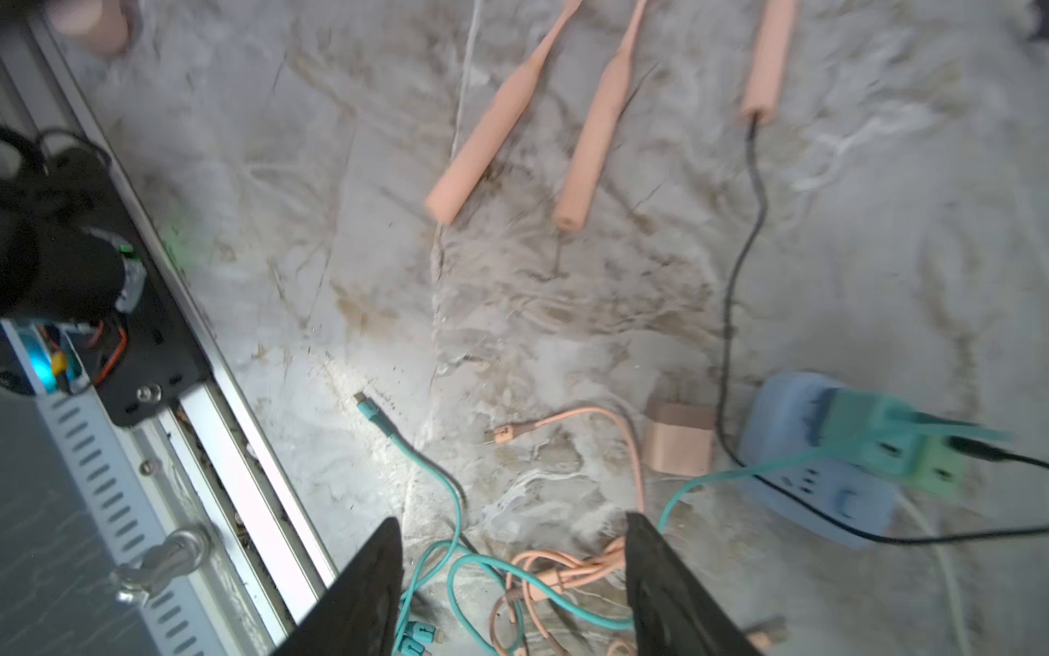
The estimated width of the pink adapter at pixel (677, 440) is 4.7 centimeters.
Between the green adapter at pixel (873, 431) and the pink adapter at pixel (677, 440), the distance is 10.6 centimeters.
